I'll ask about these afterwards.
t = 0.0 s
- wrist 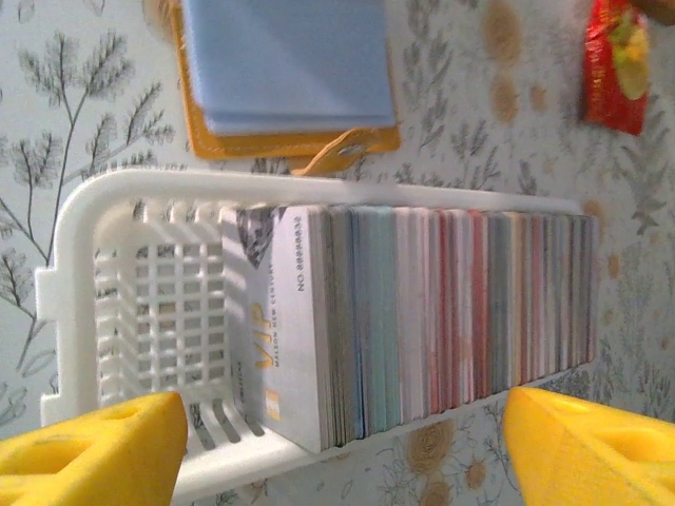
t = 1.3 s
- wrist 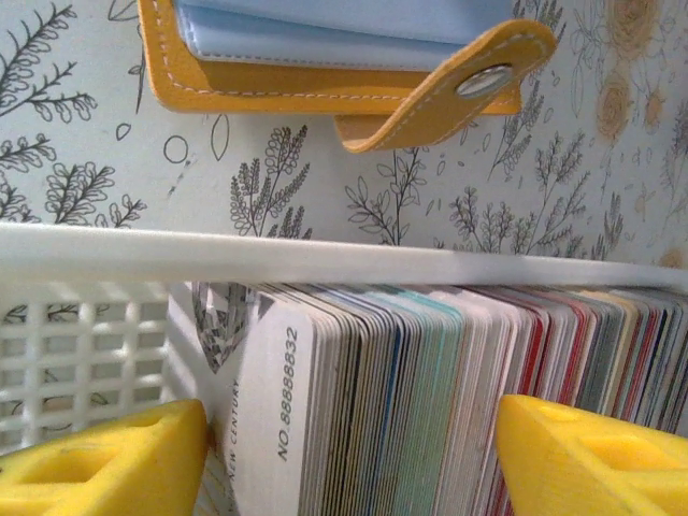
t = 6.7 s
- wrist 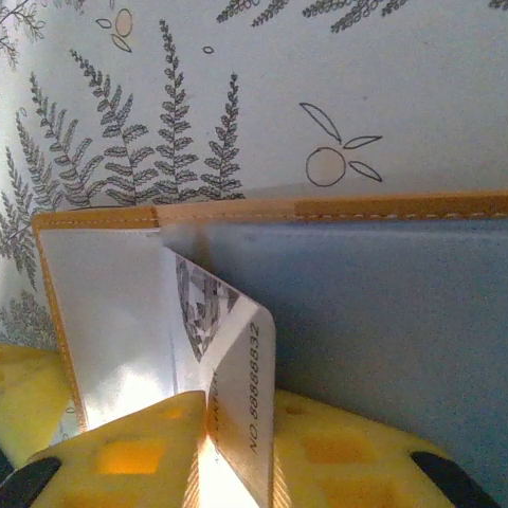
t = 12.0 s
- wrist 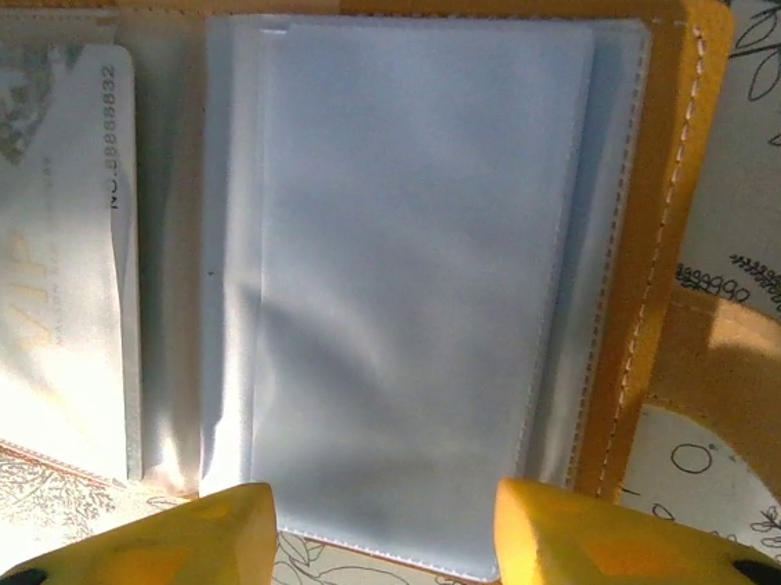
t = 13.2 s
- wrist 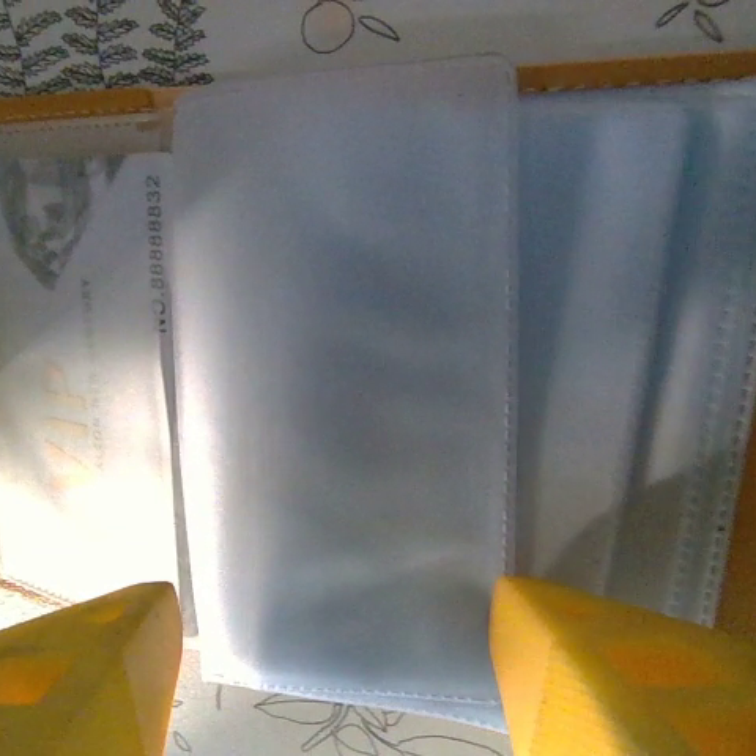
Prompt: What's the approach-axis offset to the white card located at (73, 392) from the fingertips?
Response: Roughly 0.037 m.

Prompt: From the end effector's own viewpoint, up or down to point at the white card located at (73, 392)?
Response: In the picture, up.

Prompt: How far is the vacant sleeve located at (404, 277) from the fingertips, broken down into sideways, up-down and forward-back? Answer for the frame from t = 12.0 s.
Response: It's 0.003 m to the right, 0.037 m up and 0.015 m forward.

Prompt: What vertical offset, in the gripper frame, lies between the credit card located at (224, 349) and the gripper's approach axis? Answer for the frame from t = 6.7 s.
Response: That's 0.020 m up, gripper frame.

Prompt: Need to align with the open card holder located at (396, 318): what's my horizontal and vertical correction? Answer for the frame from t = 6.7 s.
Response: 0.028 m to the right and 0.031 m up to line up with the open card holder located at (396, 318).

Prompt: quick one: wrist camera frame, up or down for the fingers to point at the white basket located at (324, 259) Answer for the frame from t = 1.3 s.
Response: The answer is up.

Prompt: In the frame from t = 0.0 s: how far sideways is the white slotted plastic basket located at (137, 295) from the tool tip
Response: Should be 0.079 m to the left.

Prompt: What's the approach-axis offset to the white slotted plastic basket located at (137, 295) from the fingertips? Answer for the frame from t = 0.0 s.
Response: About 0.067 m.

